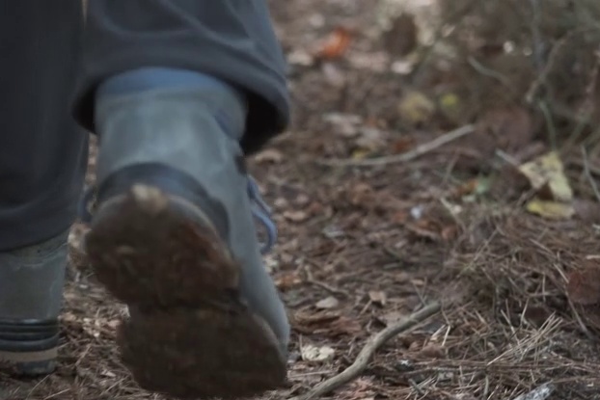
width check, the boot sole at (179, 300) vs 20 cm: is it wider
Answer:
No
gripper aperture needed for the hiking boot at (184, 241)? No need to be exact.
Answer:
Roughly 12 cm
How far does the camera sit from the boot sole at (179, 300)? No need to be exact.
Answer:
Roughly 118 cm
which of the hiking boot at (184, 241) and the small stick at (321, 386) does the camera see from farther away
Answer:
The small stick
